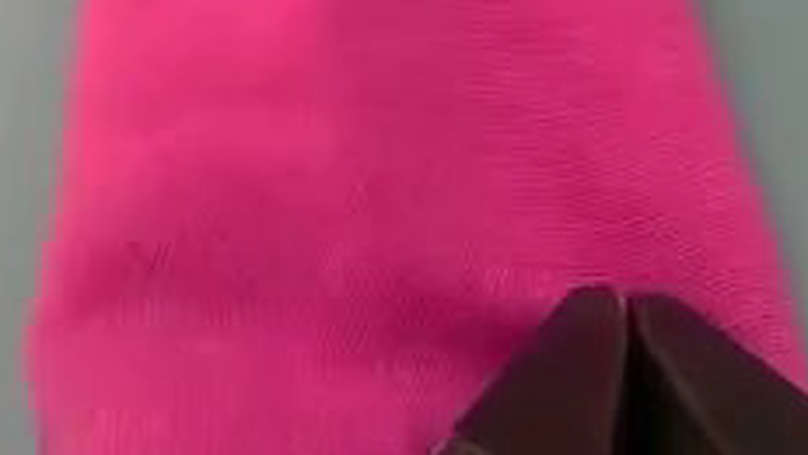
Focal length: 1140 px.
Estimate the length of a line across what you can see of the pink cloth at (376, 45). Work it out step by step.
Physical span ≈ 7.2 cm
Endpoints: (78, 45), (701, 45)
Span in pixels = 701 - 78 = 623 px
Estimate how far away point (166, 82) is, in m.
0.126
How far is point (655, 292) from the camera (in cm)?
10.5
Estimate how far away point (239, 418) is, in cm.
11.0
